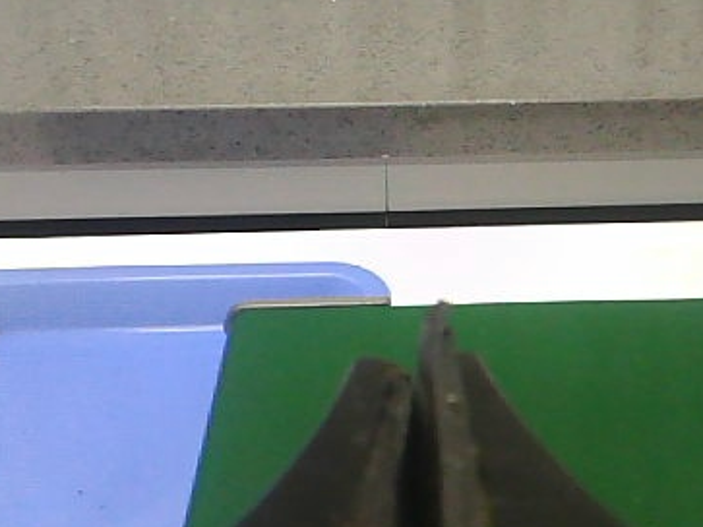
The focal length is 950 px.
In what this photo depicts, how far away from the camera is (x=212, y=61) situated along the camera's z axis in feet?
2.140

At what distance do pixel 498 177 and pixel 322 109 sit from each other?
12.6cm

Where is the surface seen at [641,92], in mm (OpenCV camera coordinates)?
(183, -108, 583)

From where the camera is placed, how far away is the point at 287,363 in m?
0.436

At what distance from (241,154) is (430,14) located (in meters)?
0.205

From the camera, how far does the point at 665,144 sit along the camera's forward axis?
59.4cm

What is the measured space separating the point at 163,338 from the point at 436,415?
1.568ft

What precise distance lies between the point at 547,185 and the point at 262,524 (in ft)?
1.864

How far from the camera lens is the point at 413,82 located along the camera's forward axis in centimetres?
61.4

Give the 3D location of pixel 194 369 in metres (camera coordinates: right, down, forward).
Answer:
(-0.086, 0.057, 0.534)

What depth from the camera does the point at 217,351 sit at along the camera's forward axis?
54.5cm

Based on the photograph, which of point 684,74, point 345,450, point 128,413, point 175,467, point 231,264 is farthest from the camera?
point 684,74

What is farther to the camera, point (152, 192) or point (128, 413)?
point (152, 192)

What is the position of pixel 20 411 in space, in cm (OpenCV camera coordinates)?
(-17.1, 7.6, 51.6)

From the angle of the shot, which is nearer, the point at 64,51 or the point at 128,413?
the point at 128,413

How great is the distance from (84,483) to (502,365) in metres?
0.208

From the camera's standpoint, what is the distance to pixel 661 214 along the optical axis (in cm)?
63.5

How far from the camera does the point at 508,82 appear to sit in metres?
0.608

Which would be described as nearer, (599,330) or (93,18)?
(599,330)

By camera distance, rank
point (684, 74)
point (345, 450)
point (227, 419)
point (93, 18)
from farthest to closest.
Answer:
point (93, 18), point (684, 74), point (227, 419), point (345, 450)

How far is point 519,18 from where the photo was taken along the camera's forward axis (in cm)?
69.9

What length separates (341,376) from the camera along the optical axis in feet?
1.403

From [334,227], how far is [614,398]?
0.289 meters
